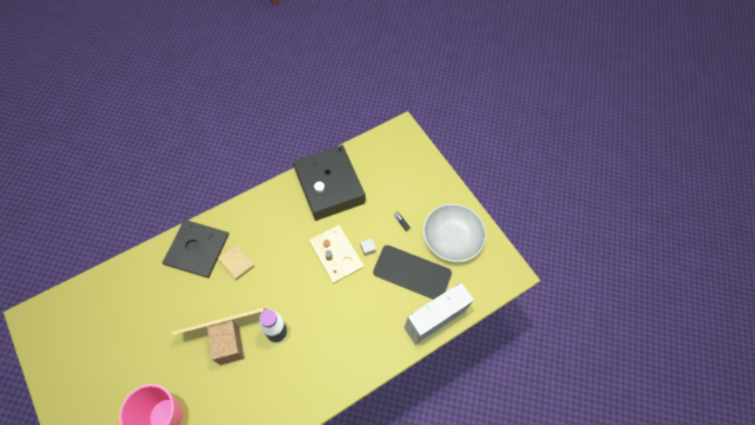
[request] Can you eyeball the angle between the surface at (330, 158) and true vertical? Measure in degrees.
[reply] 90
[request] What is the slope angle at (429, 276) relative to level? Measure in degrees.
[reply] 0
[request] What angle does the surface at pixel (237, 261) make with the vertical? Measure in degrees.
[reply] 90
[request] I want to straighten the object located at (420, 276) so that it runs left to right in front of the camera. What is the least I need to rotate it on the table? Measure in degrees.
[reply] 22
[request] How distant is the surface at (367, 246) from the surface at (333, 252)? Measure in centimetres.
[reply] 7.5
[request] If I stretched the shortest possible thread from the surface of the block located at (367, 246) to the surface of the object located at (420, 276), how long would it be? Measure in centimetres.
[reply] 1.1
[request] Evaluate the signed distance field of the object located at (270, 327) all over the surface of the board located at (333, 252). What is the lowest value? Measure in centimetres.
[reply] 13.0
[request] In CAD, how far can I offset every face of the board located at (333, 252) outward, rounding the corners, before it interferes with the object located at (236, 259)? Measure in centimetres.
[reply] 12.8
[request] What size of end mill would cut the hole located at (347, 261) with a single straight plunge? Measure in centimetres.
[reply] 2.3
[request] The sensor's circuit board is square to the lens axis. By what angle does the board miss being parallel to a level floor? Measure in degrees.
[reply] 26
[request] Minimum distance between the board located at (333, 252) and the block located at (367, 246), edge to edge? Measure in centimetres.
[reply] 1.4
